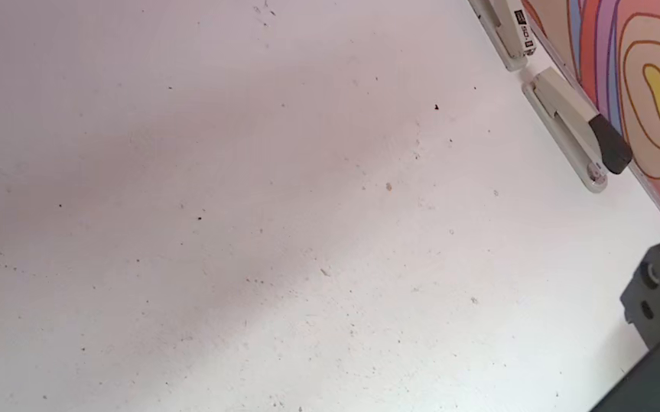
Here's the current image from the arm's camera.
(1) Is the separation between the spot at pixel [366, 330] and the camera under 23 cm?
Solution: Nope.
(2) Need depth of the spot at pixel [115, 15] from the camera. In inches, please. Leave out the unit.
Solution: 20.6
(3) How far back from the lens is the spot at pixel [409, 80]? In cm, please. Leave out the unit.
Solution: 58.2
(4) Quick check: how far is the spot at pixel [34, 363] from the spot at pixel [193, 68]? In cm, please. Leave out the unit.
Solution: 26.1
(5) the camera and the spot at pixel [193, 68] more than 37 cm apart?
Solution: Yep.
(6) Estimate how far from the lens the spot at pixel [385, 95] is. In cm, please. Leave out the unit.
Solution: 56.5
